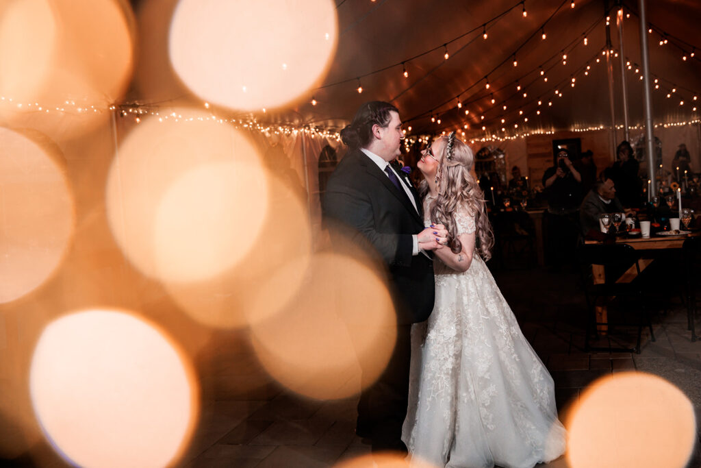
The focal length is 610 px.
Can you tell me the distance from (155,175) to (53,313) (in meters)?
2.83

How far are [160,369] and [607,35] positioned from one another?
11951 millimetres

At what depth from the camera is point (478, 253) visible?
2955mm

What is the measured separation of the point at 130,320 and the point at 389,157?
4.68 meters

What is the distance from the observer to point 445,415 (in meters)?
2.63

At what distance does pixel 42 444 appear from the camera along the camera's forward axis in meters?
3.30

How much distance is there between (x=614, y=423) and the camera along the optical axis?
300cm

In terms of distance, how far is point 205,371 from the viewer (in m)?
4.52

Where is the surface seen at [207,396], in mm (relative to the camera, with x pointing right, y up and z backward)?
(-923, -1049, -3955)

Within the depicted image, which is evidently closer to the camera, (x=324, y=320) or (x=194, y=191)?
(x=324, y=320)

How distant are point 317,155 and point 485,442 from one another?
27.2ft

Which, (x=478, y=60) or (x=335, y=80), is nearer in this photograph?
(x=335, y=80)

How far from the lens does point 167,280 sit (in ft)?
25.1

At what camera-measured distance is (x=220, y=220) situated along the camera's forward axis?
8.30 metres

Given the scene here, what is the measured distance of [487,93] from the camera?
1247 cm

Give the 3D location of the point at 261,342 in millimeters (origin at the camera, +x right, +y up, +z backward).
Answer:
(-772, -934, -5285)

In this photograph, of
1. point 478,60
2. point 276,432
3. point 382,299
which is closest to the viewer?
point 382,299

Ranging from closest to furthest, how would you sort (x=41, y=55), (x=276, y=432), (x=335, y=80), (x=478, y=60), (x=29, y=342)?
(x=276, y=432) < (x=29, y=342) < (x=41, y=55) < (x=335, y=80) < (x=478, y=60)

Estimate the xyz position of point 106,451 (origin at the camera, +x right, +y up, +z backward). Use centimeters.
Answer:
(-126, -112, -316)

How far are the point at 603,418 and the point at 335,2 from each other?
14.7 feet

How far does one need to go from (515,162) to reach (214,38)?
10886 mm

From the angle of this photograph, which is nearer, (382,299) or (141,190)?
(382,299)

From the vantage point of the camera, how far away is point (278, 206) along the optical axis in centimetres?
881
